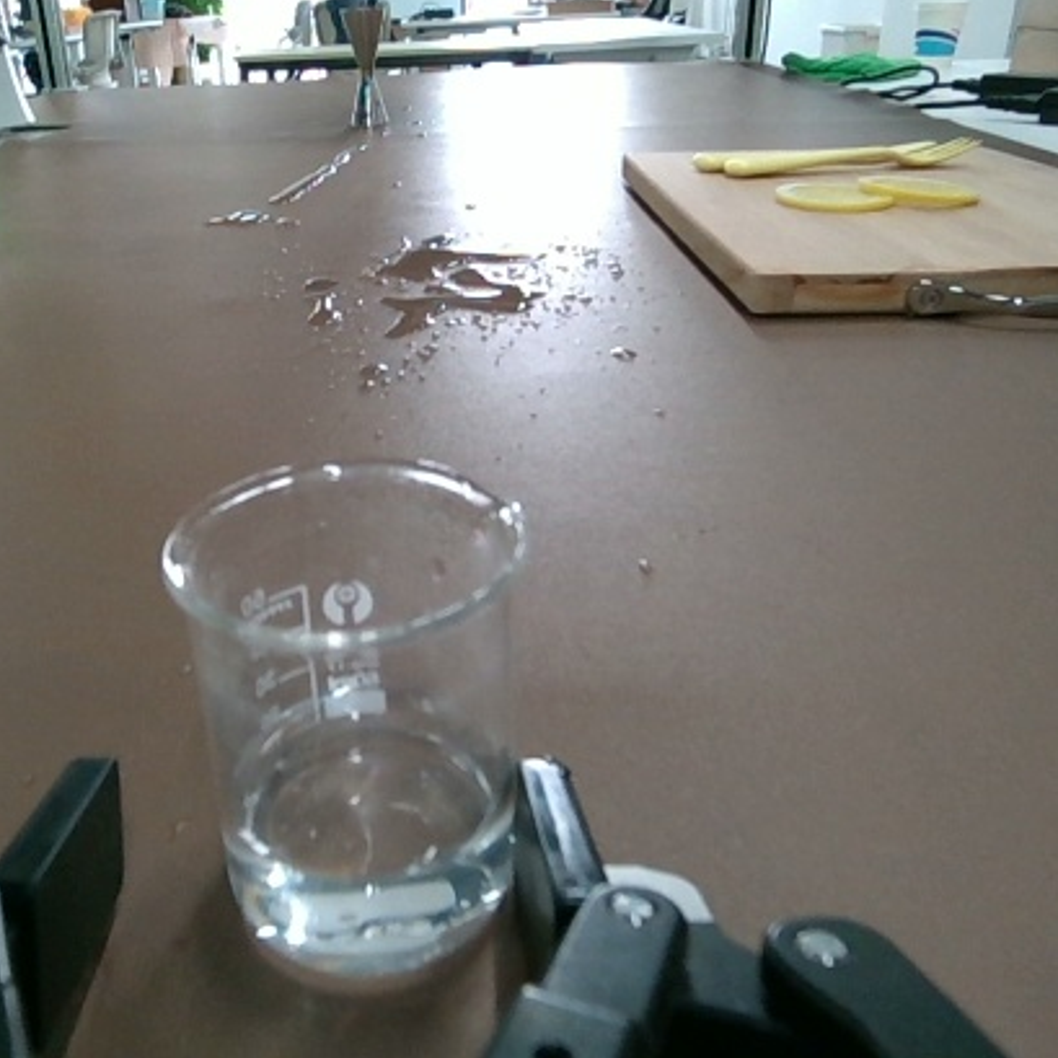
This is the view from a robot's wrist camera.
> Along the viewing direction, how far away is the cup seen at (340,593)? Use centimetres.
16.4 cm.
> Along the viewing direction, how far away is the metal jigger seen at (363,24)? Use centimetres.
100.9 cm.
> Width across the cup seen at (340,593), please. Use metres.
0.047 m.
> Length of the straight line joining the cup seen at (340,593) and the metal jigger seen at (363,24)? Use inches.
37.7 in.
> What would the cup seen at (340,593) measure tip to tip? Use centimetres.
8.9 cm.
